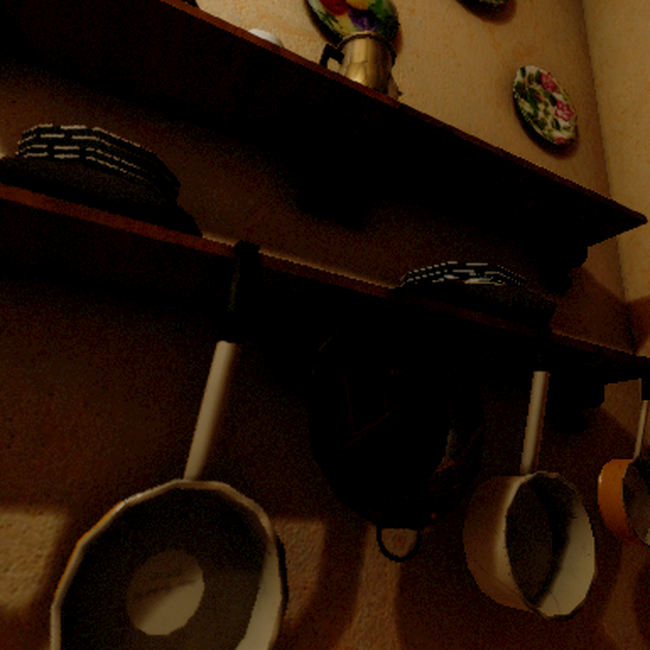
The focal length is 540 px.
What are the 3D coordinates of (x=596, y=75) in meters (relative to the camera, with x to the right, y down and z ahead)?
(1.05, -0.96, 1.92)

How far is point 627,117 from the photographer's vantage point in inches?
69.6

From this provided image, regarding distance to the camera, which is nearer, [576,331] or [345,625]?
[345,625]

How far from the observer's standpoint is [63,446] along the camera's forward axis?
0.89 meters

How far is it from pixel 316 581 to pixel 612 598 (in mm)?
808

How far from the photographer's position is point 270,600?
30.6 inches

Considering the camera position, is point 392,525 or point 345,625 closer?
point 392,525

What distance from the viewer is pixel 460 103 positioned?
1.53 m

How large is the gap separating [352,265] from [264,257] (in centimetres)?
44

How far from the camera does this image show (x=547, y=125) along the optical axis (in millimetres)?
1690

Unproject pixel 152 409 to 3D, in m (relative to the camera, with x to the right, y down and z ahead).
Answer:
(-0.29, 0.14, 0.96)

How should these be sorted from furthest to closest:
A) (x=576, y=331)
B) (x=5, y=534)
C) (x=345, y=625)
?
(x=576, y=331)
(x=345, y=625)
(x=5, y=534)

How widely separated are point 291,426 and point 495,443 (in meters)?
0.52

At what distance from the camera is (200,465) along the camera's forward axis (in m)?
0.75

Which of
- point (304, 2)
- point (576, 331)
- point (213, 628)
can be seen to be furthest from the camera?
point (576, 331)

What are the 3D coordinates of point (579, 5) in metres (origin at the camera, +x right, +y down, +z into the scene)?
(1.05, -1.32, 2.03)

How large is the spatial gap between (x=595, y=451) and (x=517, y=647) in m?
0.53

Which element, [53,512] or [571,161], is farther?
[571,161]

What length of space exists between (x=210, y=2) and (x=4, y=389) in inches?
36.6

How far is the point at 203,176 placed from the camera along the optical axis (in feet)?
3.60

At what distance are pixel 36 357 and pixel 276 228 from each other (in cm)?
50

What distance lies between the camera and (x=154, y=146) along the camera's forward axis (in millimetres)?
1063

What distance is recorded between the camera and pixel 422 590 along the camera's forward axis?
1.12 metres
